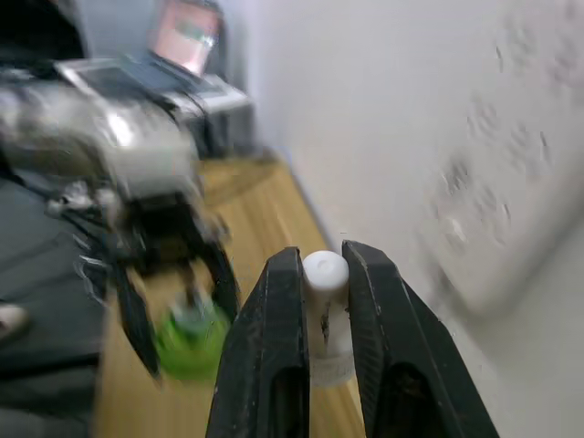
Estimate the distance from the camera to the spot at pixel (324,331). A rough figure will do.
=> roughly 10 cm
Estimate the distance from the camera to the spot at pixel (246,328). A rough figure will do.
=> roughly 7 cm
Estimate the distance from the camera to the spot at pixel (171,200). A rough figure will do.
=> roughly 24 cm
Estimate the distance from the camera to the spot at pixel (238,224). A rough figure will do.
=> roughly 52 cm
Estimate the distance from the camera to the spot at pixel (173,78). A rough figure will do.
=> roughly 87 cm
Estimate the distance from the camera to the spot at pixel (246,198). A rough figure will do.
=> roughly 58 cm
